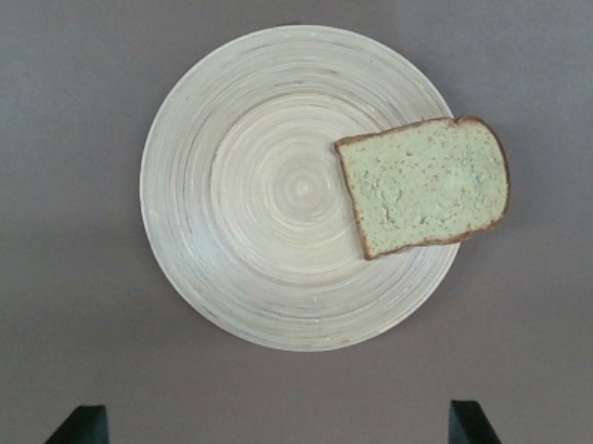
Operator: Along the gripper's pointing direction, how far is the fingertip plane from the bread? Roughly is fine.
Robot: 35 centimetres.
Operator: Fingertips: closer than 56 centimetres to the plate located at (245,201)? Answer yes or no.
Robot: Yes.
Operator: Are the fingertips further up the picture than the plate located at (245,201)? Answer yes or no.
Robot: No.
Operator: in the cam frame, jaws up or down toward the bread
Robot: Up.
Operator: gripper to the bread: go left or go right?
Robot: Right.
